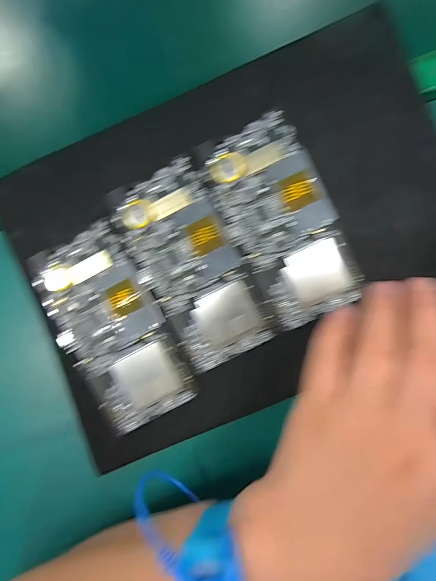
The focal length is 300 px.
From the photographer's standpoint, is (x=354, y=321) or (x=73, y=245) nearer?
(x=354, y=321)

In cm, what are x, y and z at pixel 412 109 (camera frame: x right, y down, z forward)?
(14.4, -13.3, 22.2)

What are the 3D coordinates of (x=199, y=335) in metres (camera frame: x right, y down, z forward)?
(-0.014, 0.035, 0.233)

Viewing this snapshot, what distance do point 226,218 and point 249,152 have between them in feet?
0.17

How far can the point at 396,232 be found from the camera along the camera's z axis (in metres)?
0.23

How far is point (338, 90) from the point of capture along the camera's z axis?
22.7cm

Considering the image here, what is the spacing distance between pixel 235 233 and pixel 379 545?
0.19m

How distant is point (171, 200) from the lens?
229 millimetres

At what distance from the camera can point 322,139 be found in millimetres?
240

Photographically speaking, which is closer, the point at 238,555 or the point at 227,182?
the point at 238,555

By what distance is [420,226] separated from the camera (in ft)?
0.73

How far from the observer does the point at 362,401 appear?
0.14m

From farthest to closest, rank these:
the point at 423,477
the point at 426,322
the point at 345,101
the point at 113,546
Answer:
the point at 345,101 → the point at 113,546 → the point at 426,322 → the point at 423,477

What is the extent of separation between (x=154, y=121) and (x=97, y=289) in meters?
0.14

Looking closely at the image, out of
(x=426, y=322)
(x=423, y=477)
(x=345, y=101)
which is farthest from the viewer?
(x=345, y=101)

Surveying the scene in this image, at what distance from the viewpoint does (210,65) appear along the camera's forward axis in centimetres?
74.2

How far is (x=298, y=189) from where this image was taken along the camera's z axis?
224 millimetres

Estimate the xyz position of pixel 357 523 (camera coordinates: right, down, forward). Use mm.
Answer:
(62, 103, 133)

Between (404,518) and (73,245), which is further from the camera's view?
(73,245)

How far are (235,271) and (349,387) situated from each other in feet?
0.38

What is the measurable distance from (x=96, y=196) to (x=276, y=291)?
0.17 metres

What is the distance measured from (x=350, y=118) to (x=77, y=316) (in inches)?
10.20

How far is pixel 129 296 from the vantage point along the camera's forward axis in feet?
0.77
